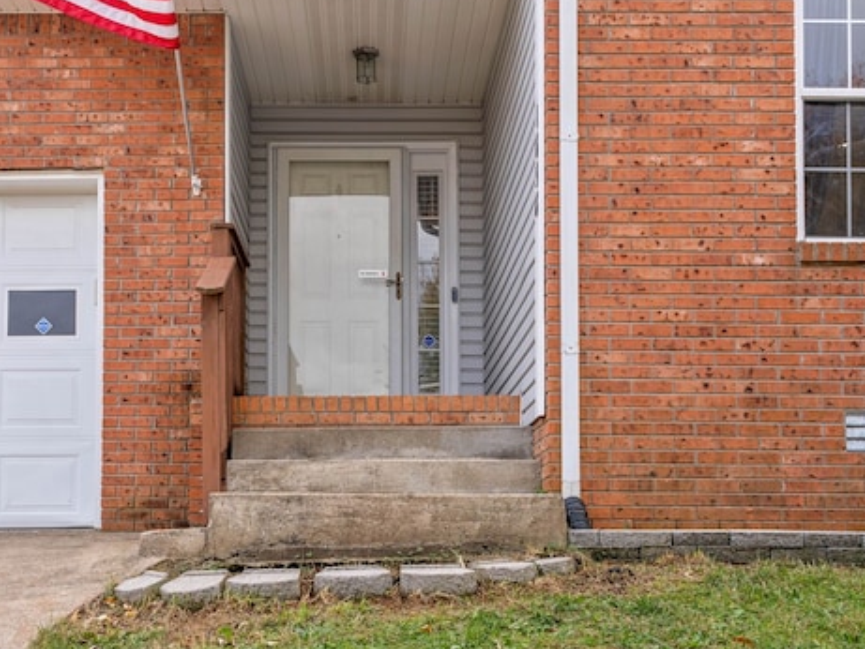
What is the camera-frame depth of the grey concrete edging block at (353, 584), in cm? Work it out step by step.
Edges: (313, 583), (393, 580)
Real size parallel to the image plane ≈ 33.7 cm
Size in the image = √((393 - 313)² + (583 - 580)²) = 80 px
Focal length ≈ 1540 px
Depth = focal length × real size / size in the image = 1540 × 33.7 / 80 = 648.7 cm
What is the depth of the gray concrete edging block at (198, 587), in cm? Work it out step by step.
Edges: (159, 588), (223, 587)
Real size parallel to the image plane ≈ 26.5 cm
Size in the image = √((223 - 159)² + (588 - 587)²) = 64 px
Depth = focal length × real size / size in the image = 1540 × 26.5 / 64 = 637.7 cm
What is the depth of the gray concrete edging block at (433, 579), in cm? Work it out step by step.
Edges: (399, 579), (477, 579)
Real size parallel to the image plane ≈ 33.1 cm
Size in the image = 477 - 399 = 78 px
Depth = focal length × real size / size in the image = 1540 × 33.1 / 78 = 653.5 cm
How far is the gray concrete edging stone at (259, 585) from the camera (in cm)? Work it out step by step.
Edges: (225, 583), (302, 583)
Real size parallel to the image plane ≈ 32.1 cm
Size in the image = 302 - 225 = 77 px
Depth = focal length × real size / size in the image = 1540 × 32.1 / 77 = 642.0 cm
